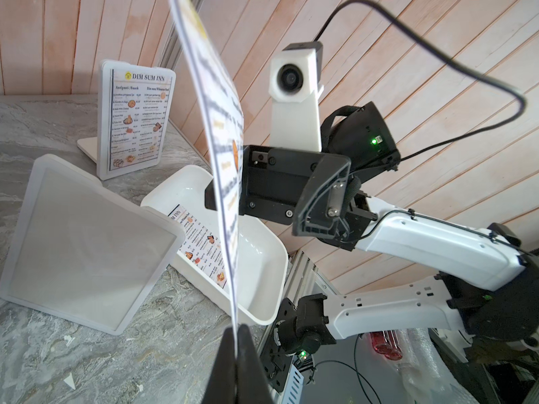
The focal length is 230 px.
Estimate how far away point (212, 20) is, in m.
0.631
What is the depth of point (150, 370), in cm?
35.4
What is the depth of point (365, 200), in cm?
31.9
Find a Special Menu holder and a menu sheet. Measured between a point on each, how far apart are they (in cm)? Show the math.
Special Menu holder: pixel (135, 89), depth ~ 42.4 cm
Menu sheet: pixel (203, 76), depth ~ 5.7 cm
Difference across the image ~ 25.2 cm
Depth difference = 42.4 - 5.7 = 36.7 cm
Distance = sqrt(difference across the image**2 + depth difference**2) = sqrt(25.2**2 + 36.7**2) = 44.5 cm
